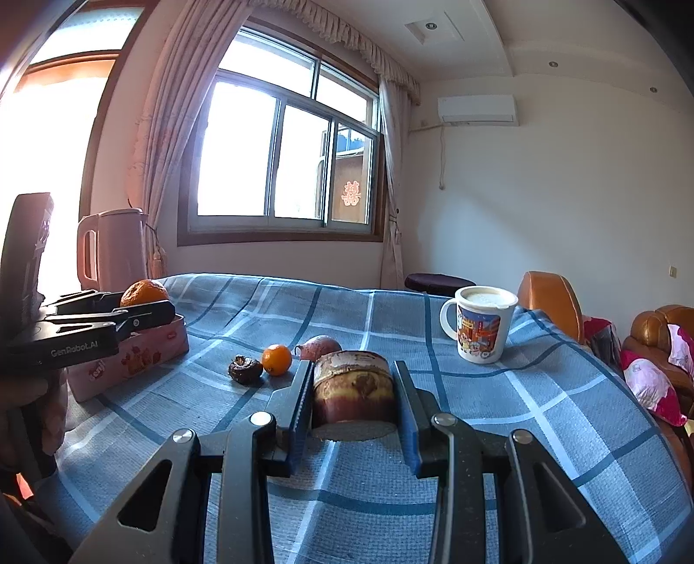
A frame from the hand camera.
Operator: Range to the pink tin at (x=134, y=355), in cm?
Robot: 23.9 centimetres or so.
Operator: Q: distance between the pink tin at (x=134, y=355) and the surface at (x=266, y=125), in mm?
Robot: Estimated: 1701 millimetres.
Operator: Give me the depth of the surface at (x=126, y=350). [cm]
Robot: Depth: 22.9 centimetres.
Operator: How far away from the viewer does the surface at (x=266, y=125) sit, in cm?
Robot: About 140.8 centimetres.
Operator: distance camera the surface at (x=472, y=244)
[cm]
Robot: 225.5 centimetres, roughly.
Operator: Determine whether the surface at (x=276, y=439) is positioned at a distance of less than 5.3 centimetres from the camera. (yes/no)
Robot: no
